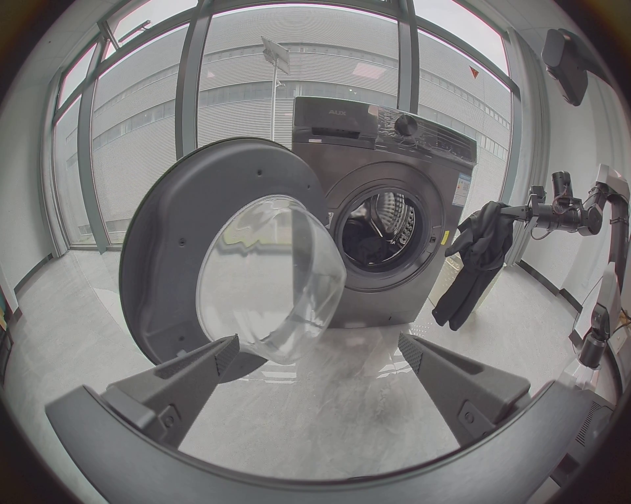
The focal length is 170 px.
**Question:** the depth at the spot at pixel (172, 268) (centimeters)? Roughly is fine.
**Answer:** roughly 14 centimeters

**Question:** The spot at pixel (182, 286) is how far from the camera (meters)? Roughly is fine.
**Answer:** roughly 0.15 meters

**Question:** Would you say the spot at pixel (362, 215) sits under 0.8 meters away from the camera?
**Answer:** yes

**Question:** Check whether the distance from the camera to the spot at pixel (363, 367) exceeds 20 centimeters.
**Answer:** yes

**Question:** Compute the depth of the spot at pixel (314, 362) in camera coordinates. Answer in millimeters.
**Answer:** roughly 585 millimeters

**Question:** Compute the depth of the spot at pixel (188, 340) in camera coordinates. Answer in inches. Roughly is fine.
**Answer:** roughly 7 inches

